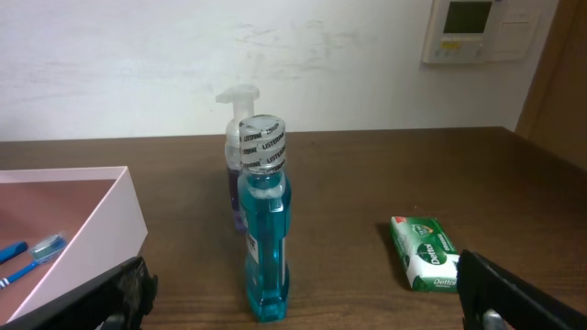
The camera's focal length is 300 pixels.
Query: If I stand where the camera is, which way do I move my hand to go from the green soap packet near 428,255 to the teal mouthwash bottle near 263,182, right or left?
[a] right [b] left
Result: [b]
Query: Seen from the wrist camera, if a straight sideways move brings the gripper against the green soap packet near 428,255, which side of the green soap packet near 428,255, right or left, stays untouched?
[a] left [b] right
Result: [b]
